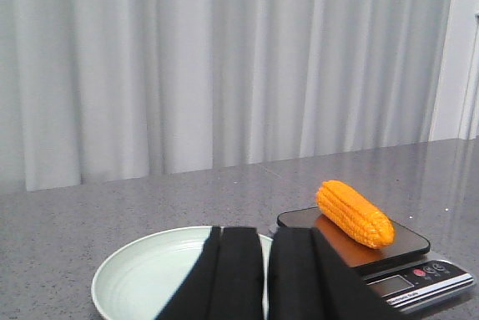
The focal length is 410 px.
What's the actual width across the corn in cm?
Around 4.2 centimetres.
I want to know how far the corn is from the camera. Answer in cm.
Around 45.0 centimetres.
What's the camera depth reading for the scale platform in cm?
Around 41.9 centimetres.
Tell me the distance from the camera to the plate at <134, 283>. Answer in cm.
Around 41.5 centimetres.
